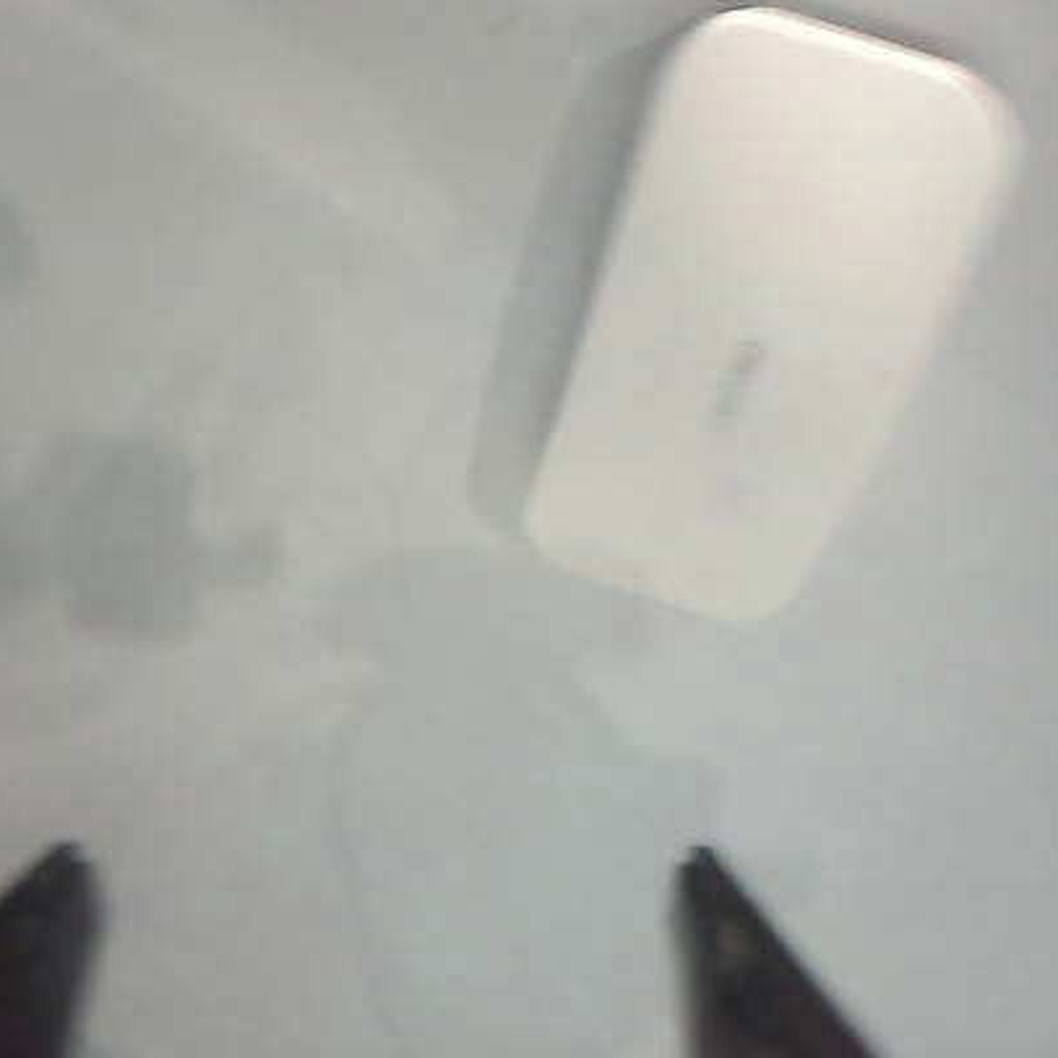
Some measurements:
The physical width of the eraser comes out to 3 inches.
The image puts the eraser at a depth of 10 inches.
